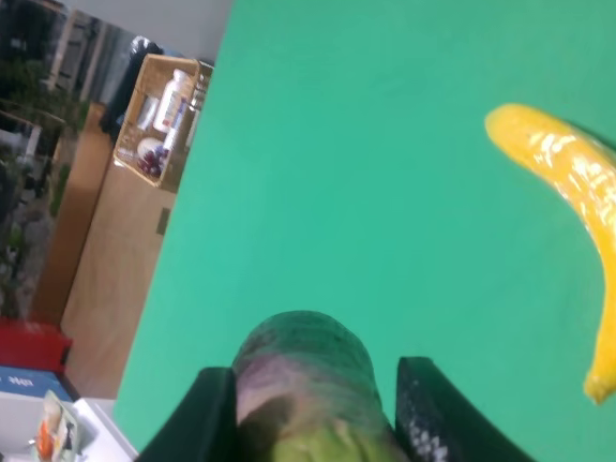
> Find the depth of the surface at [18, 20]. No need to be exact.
~270 cm.
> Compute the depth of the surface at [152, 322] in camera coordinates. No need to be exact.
~71 cm.
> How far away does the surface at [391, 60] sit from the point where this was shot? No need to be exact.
~53 cm.
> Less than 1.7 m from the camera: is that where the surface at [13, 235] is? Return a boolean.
False
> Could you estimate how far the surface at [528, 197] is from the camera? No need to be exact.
~39 cm.
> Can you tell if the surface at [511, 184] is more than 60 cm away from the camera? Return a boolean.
False
